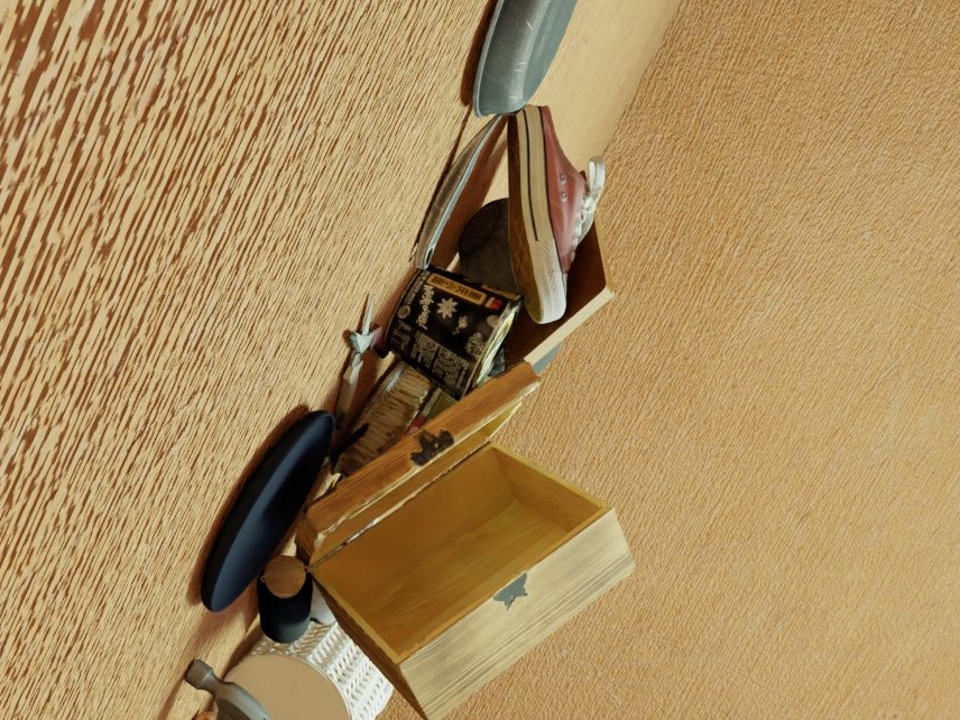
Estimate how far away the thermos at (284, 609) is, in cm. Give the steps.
Edge pixels: (282, 555), (290, 644)
Physical span across the line of sight ≈ 10.0 cm
Span in pixels = √((290 - 282)² + (644 - 555)²) = 89 px
Focal length ≈ 1030 px
Distance = focal length × physical span / span in pixels = 1030 × 10.0 / 89 = 115.7 cm
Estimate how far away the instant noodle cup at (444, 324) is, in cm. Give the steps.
Edge pixels: (503, 291), (452, 396)
Physical span across the line of sight ≈ 12.6 cm
Span in pixels = √((503 - 452)² + (396 - 291)²) = 117 px
Distance = focal length × physical span / span in pixels = 1030 × 12.6 / 117 = 110.9 cm
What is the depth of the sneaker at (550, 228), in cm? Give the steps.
Edge pixels: (544, 105), (548, 324)
Physical span across the line of sight ≈ 23.6 cm
Span in pixels = √((548 - 544)² + (324 - 105)²) = 219 px
Distance = focal length × physical span / span in pixels = 1030 × 23.6 / 219 = 111.0 cm
